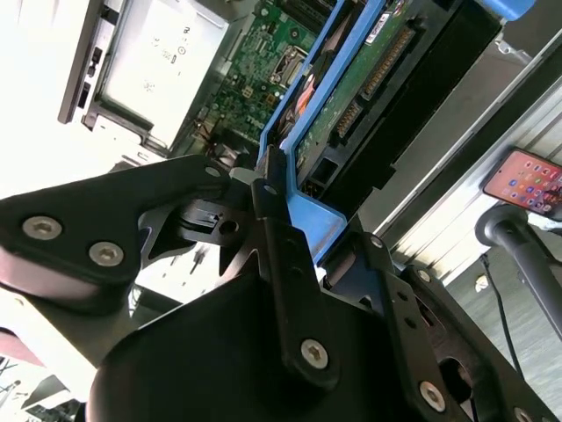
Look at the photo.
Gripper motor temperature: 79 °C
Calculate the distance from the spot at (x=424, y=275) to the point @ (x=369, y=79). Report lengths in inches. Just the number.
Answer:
2.7
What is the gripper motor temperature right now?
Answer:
The gripper motor temperature is 79 °C.
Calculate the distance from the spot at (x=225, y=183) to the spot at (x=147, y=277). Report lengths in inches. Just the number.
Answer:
23.9
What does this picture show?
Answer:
A black robot gripper is in front of opened computer hardware with green circuit boards and blue plastic parts, with a phone lying off to the right.
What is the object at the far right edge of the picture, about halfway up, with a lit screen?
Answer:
A smartphone
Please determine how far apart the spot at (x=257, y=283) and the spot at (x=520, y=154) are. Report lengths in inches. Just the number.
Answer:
21.4
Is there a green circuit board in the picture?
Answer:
Yes, a green circuit board can be seen near the top.
